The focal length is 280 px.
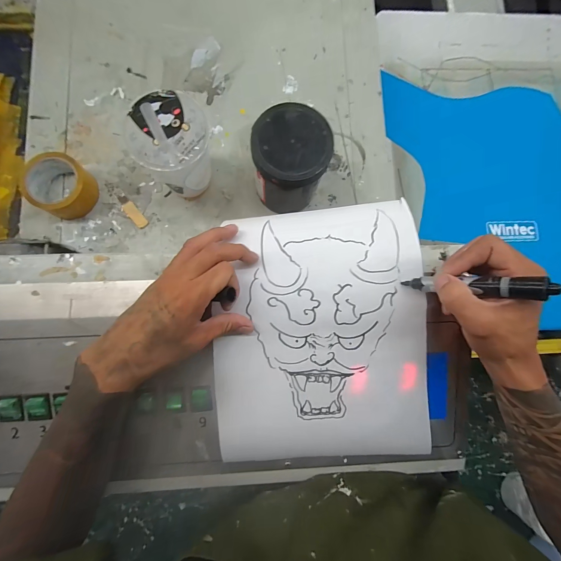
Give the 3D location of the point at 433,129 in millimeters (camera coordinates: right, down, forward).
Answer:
(425, -419, 804)

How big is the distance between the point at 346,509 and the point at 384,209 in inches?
13.37

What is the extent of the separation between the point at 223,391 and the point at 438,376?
0.257 meters

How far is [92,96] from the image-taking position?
541 mm

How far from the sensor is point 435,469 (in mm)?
365

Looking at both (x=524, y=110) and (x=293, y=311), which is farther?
(x=524, y=110)

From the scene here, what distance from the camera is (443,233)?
90.4 centimetres

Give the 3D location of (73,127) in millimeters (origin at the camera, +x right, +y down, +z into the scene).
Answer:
(-392, -289, 534)

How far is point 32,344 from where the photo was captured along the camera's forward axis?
30.8 centimetres

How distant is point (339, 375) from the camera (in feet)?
1.089

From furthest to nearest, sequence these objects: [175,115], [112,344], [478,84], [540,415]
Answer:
[478,84] → [175,115] → [540,415] → [112,344]

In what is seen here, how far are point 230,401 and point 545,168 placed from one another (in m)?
1.018

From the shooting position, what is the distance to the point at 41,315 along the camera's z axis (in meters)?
0.306

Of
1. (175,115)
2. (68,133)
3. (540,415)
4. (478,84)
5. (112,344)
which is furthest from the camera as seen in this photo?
(478,84)

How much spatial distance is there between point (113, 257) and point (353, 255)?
280mm

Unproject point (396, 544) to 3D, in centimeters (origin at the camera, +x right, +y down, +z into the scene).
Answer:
(10.0, 22.9, 24.5)

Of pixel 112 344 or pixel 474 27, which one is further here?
pixel 474 27

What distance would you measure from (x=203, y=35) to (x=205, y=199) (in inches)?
13.59

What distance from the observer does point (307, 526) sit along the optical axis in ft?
0.870

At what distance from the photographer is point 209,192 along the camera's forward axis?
530 mm

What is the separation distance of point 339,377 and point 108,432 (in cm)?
25.1

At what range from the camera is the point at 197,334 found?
0.909 ft

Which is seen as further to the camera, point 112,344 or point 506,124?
point 506,124
